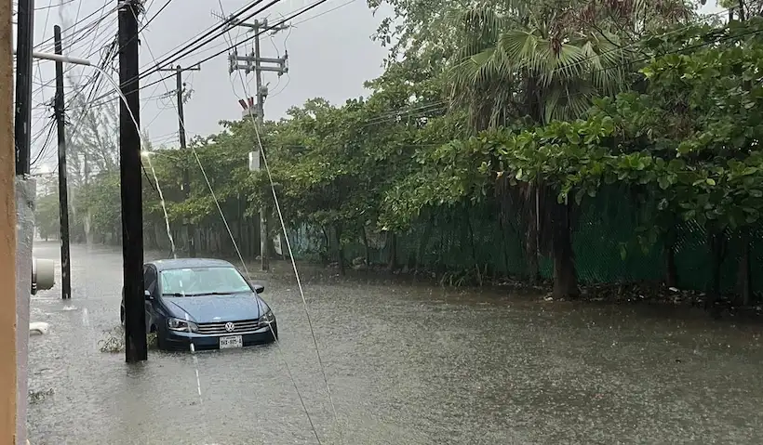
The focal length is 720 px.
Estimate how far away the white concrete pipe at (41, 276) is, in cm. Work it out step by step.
Edges: (35, 258), (34, 295)
Physical span ~ 19.3 cm
Span in pixels = sqrt((35 - 34)**2 + (295 - 258)**2) = 37 px
Depth = focal length * physical span / span in pixels = 720 * 19.3 / 37 = 375.6 cm
